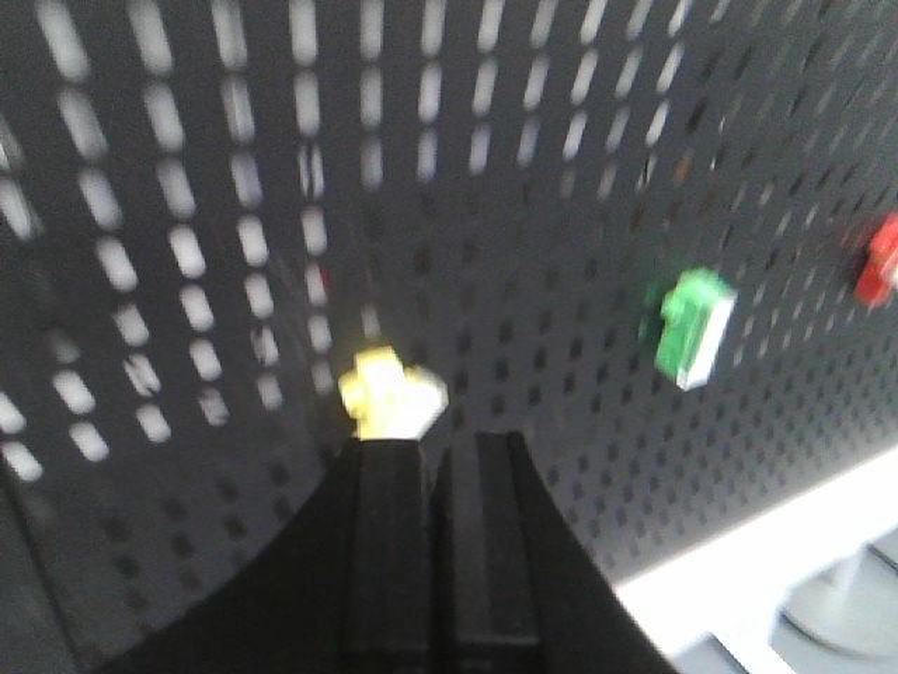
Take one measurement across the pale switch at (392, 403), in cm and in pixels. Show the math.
True span ~ 3.1 cm
Opposite edges: (345, 372), (429, 428)
Span in the image = sqrt((429 - 345)**2 + (428 - 372)**2) = 101 px
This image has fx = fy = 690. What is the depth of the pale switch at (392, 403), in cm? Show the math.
Depth = focal length * true span / span in the image = 690 * 3.1 / 101 = 21.2 cm
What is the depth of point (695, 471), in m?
0.335
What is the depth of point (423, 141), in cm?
18.3
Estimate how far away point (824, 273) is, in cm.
30.7
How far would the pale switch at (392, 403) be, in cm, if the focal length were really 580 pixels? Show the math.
Depth = focal length * true span / span in the image = 580 * 3.1 / 101 = 17.8 cm
